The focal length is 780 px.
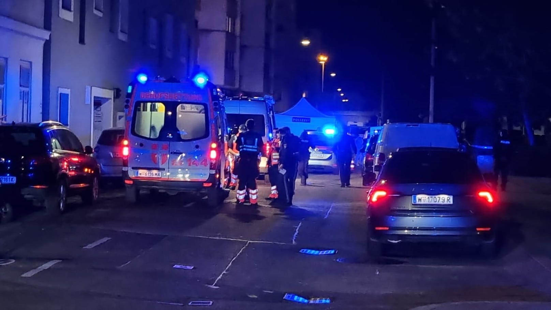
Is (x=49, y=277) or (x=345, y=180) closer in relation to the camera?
(x=49, y=277)

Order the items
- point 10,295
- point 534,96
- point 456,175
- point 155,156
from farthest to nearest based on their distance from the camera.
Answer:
point 534,96, point 155,156, point 456,175, point 10,295

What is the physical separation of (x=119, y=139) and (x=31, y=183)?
6873mm

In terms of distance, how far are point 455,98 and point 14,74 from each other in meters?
25.0

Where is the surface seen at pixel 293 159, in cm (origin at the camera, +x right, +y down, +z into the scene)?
(41, 11, 1802)

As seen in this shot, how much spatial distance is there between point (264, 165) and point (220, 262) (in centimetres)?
1126

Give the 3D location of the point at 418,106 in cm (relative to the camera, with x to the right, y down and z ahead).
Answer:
(992, -336, 5406)

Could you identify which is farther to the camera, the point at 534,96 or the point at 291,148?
the point at 534,96

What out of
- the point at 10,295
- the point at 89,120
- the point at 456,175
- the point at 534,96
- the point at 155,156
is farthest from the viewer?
the point at 534,96

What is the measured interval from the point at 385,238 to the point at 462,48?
24.6 metres

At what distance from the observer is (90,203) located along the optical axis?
1638 cm

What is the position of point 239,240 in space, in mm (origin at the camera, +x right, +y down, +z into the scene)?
(-560, 1339, 12219)

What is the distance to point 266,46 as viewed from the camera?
53531 millimetres

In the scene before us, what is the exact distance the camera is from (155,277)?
935 centimetres

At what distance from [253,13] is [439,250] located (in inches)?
1656

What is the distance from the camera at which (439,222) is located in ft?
33.5

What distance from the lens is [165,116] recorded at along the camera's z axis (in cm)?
1594

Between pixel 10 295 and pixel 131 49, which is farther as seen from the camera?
pixel 131 49

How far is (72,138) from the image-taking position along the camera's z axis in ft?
50.9

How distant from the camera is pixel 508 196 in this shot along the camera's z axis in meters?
19.9

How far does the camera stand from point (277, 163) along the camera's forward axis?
17.6 m

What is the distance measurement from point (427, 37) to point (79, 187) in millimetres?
28082

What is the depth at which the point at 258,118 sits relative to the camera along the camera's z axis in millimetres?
21938
